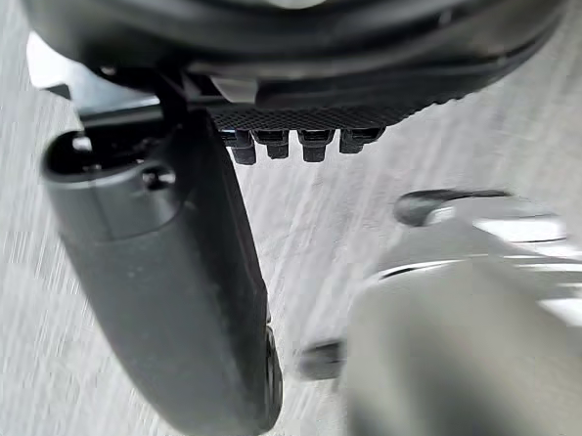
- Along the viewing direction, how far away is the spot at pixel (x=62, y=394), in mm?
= 813
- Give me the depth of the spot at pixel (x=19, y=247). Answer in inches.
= 32.1
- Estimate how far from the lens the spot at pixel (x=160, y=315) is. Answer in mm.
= 58
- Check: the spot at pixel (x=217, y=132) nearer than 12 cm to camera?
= yes
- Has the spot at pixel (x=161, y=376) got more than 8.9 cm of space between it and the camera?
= no
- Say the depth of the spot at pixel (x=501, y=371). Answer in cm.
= 16.6
